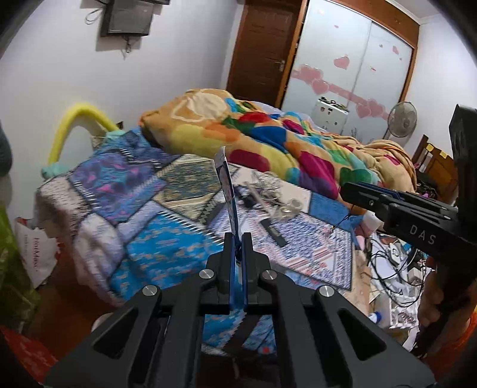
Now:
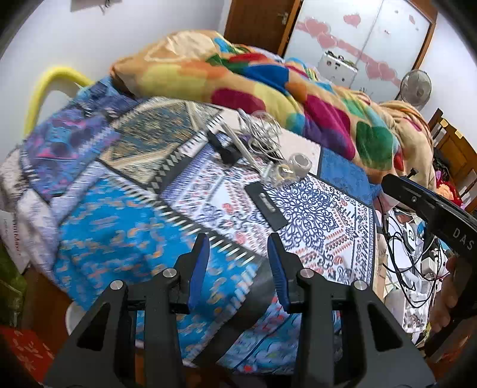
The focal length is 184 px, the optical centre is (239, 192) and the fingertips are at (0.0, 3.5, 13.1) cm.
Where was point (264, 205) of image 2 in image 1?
[272, 232]
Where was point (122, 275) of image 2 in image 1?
[181, 277]
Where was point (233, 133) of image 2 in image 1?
[250, 187]
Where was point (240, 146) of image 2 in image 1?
[255, 196]
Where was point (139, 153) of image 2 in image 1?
[185, 198]
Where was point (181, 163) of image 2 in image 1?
[217, 207]
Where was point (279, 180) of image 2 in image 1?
[281, 217]
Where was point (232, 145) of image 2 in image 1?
[250, 195]
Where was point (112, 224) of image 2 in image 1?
[174, 243]
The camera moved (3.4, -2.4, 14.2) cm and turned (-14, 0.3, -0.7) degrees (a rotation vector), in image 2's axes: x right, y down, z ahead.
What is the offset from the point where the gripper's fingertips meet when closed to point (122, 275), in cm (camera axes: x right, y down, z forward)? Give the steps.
In image 1: (181, 277)
Lens distortion: too large to triangulate
Estimated depth ≈ 17.1 cm
Right of the camera ≈ -14.0 cm
Down from the camera ≈ 9.9 cm
Offset = (right, down, depth) - fingertips = (-14.0, 9.9, 17.1) - (0.0, 3.5, 13.1) = (-14.0, 6.4, 4.0) cm
Is that point where the fingertips would close? no
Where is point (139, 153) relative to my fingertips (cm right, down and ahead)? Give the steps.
In image 1: (185, 198)
Lens distortion: too large to triangulate
Estimated depth ≈ 25.7 cm
Right of the camera ≈ -15.9 cm
Down from the camera ≈ -6.3 cm
Offset = (right, down, depth) - fingertips = (-15.9, -6.3, 25.7) - (0.0, 3.5, 13.1) = (-15.9, -9.8, 12.6) cm
Is that point where the fingertips would close? no
